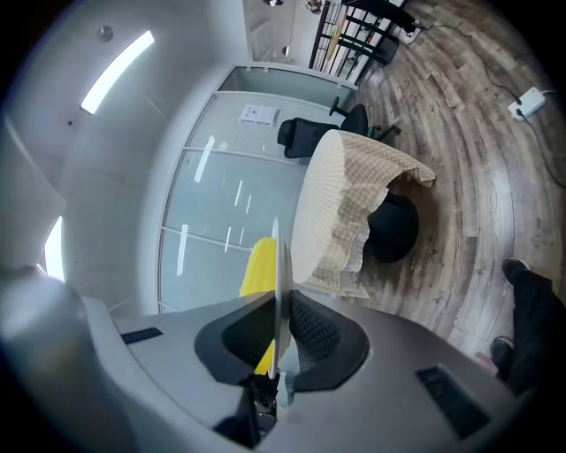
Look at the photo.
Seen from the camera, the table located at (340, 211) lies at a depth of 0.43 m.
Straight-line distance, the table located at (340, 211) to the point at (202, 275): 1.72 m.
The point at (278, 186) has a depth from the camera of 1.57 m.
